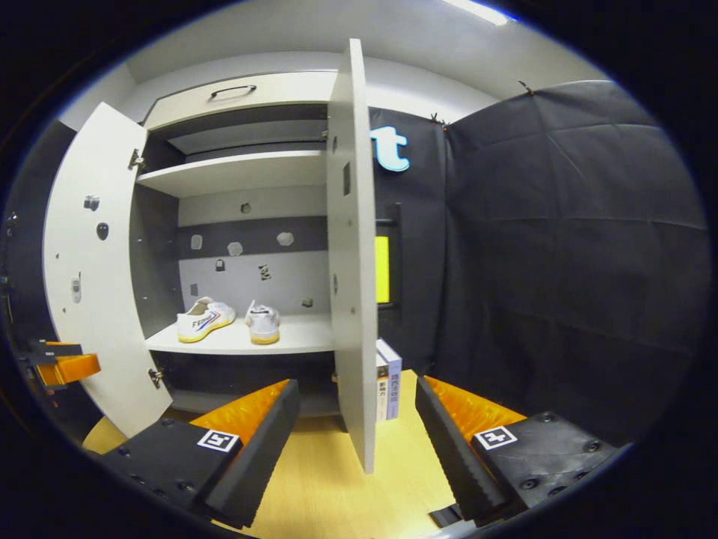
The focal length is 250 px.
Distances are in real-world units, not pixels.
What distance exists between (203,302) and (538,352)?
1.030 metres

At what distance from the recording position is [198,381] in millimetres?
522

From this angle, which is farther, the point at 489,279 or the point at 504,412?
the point at 489,279

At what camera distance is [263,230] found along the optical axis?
2.221 feet

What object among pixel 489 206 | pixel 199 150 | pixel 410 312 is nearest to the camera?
pixel 199 150

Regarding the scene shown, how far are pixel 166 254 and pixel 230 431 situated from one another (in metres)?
0.706

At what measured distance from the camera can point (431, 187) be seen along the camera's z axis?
3.477 ft

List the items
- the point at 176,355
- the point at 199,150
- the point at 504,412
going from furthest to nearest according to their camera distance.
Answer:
1. the point at 199,150
2. the point at 176,355
3. the point at 504,412

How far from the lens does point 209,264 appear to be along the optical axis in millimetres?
643

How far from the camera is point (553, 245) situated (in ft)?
1.885

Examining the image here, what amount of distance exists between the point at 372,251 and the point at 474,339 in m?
0.921

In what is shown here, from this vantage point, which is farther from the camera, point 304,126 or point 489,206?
point 489,206

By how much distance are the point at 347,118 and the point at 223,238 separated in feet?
1.940

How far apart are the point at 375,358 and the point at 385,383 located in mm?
438

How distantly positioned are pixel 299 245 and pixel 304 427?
615 millimetres

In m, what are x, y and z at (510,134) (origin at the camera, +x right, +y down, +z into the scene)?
(0.621, -0.634, 0.674)

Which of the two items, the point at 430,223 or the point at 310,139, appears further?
the point at 430,223

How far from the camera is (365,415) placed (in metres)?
0.215

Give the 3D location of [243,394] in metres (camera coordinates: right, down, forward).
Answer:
(-0.314, 0.382, 0.509)

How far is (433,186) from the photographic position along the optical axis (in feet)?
3.492

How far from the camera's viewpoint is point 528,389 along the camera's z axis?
1.946 feet

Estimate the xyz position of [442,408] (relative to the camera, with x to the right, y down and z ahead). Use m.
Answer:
(0.042, 0.078, 0.094)

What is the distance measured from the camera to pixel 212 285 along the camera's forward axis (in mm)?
651
